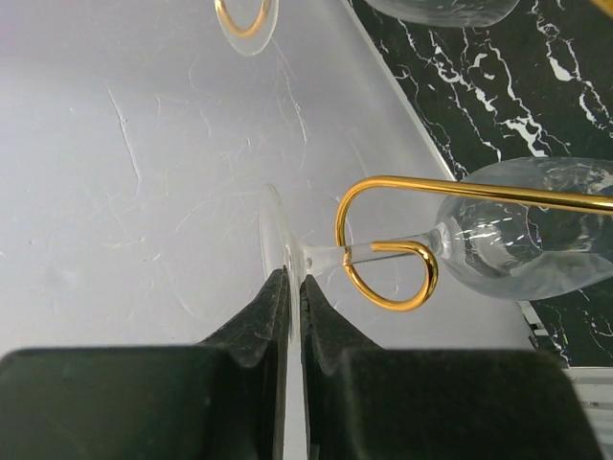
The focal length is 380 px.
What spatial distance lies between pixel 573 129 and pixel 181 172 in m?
0.364

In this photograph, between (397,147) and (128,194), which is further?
(397,147)

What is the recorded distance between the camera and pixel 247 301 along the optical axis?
34.8 centimetres

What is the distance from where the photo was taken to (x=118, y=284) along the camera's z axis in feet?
1.013

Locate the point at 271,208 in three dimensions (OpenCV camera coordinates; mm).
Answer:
(-28, -24, 380)

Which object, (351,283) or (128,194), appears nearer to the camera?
(128,194)

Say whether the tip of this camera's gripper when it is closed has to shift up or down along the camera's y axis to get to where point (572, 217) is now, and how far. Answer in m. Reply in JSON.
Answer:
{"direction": "up", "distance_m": 0.025}

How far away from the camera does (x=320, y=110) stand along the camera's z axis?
0.455 meters

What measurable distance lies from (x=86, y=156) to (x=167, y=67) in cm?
13.1

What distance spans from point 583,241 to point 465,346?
31.3 cm

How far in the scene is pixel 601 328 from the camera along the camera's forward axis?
1.228 feet

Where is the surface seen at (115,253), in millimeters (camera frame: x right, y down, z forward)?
(-155, 18, 315)

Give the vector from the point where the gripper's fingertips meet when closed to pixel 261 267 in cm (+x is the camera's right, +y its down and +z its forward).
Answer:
(-3.4, 1.5, 21.4)

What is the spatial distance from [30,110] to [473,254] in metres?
0.368

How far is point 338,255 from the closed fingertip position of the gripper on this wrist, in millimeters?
27

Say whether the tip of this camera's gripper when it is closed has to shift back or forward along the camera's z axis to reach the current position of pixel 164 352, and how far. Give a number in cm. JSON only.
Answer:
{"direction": "back", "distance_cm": 11.6}

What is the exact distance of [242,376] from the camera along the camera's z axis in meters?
0.042

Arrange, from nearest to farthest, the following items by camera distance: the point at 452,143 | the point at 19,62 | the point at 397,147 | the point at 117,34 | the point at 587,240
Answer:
the point at 587,240
the point at 19,62
the point at 117,34
the point at 452,143
the point at 397,147

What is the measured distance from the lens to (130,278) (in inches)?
12.35

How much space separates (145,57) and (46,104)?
109mm

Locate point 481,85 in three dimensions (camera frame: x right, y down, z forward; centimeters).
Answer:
(19.0, -15.3, 38.8)

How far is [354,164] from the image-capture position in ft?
1.477

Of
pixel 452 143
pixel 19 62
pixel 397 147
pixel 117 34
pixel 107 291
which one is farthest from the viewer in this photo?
pixel 397 147

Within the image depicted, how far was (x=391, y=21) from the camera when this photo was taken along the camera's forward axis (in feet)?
1.467

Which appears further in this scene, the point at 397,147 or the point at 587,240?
the point at 397,147

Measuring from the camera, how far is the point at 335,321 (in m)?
0.092

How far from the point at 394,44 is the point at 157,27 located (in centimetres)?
27.4
